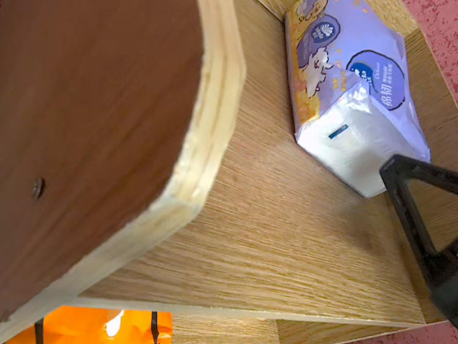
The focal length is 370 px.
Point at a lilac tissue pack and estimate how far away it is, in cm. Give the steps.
Pixel: (346, 56)
Edges: (291, 96), (406, 69)
Size in pixels = √((406 − 291)² + (96 − 69)²) = 118 px
True size ≈ 8.5 cm
Distance = focal length × true size ÷ size in pixels = 370 × 8.5 ÷ 118 = 26.7 cm
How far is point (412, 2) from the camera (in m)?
0.437
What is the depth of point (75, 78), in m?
0.119
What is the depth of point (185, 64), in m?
0.069
